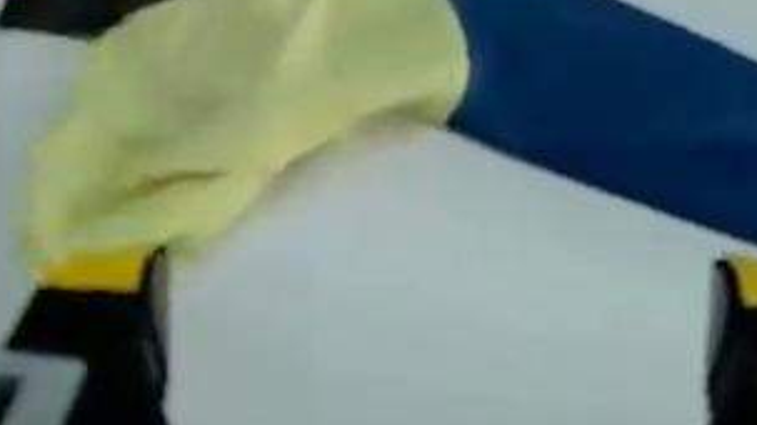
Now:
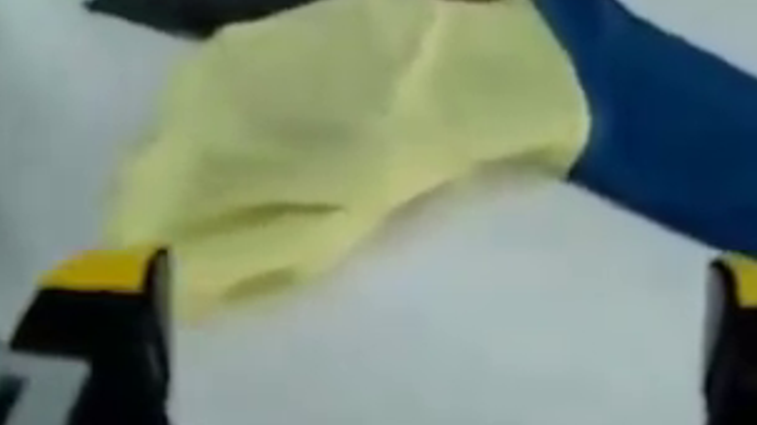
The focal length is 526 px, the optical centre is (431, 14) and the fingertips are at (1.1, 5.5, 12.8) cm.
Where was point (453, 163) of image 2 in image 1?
[337, 120]
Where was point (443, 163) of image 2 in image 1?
[328, 121]
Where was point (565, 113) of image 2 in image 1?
[445, 62]
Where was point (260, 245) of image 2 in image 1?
[151, 214]
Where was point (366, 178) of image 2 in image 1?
[254, 142]
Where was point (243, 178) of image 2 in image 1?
[141, 155]
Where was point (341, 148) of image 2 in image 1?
[231, 116]
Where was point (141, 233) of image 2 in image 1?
[50, 218]
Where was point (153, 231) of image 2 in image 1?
[63, 215]
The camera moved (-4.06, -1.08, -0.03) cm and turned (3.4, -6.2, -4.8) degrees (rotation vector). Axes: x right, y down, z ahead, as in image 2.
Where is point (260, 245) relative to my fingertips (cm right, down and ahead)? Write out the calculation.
Same point in image 1: (151, 214)
Lens distortion: too large to triangulate
Estimated depth ≈ 25.4 cm
Right of the camera ≈ -9.3 cm
Down from the camera ≈ 12.5 cm
From the fingertips = (right, down, depth) - fingertips = (-9.3, 12.5, 25.4) - (1.1, 5.5, 12.8) = (-10.4, 7.0, 12.6) cm
Would the fingertips close on that exact spot? no
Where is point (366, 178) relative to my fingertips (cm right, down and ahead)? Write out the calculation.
Same point in image 1: (254, 142)
Lens distortion: too large to triangulate
Estimated depth ≈ 26.4 cm
Right of the camera ≈ -3.4 cm
Down from the camera ≈ 8.6 cm
From the fingertips = (right, down, depth) - fingertips = (-3.4, 8.6, 26.4) - (1.1, 5.5, 12.8) = (-4.5, 3.1, 13.6) cm
Would the fingertips close on that exact spot? no
